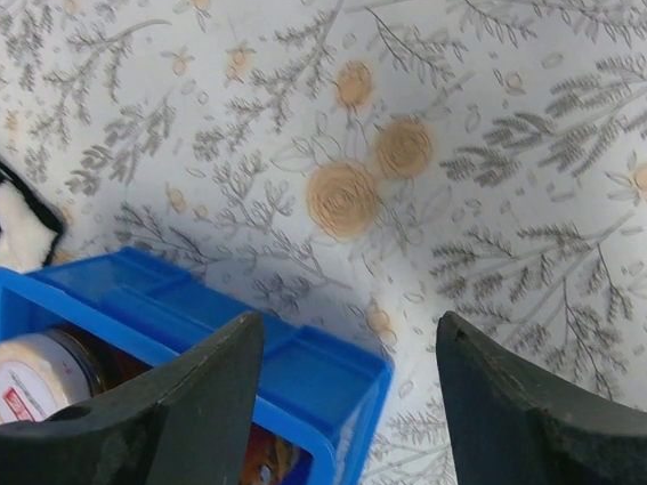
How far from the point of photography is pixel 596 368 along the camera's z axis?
212mm

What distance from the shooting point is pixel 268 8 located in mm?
251

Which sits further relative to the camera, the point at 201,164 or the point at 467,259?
the point at 201,164

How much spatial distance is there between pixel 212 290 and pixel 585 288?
199 millimetres

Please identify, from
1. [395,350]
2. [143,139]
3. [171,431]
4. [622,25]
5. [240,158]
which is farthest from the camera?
[143,139]

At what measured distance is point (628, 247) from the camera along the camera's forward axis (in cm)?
19.8

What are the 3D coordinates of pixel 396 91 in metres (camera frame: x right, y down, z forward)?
(0.034, -0.070, 0.230)

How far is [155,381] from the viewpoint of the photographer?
0.09 m

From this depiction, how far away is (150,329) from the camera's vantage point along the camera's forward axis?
0.23 metres

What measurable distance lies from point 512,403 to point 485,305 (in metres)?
0.16

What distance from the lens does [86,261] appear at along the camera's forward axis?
282mm

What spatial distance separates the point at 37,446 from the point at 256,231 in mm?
234

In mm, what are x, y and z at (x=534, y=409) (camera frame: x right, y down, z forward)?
(32, 25, 72)

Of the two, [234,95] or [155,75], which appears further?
[155,75]

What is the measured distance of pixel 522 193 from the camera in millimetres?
213

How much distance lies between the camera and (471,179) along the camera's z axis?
22.2cm

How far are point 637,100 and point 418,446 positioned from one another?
0.637 feet

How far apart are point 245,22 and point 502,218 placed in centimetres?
16.2

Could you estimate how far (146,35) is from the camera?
0.29m

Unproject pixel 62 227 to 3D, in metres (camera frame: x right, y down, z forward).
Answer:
(-0.179, -0.010, 0.347)

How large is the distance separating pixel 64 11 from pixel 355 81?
0.649 ft

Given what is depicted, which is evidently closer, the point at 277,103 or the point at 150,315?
the point at 150,315

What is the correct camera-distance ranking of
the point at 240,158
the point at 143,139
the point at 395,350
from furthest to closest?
the point at 143,139 > the point at 240,158 > the point at 395,350
